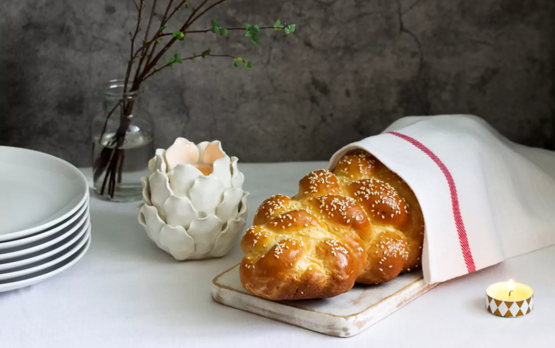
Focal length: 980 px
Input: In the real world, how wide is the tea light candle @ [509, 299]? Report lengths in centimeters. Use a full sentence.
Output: To grasp the tea light candle @ [509, 299], the gripper must open about 3.9 cm.
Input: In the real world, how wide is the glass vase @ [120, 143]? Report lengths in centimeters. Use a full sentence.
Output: To grasp the glass vase @ [120, 143], the gripper must open about 6.8 cm.
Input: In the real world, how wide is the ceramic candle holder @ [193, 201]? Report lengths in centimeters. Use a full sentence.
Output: To grasp the ceramic candle holder @ [193, 201], the gripper must open about 10.0 cm.
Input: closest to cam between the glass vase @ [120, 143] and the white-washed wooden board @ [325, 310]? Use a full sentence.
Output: Between the glass vase @ [120, 143] and the white-washed wooden board @ [325, 310], the one that comes first in depth is the white-washed wooden board.
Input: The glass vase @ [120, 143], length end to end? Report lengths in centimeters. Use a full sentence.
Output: In the real world, the longest dimension of the glass vase @ [120, 143] is about 13.4 cm.
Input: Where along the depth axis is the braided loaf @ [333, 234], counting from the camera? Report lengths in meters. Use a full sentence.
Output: The distance from the camera to the braided loaf @ [333, 234] is 0.855 m.
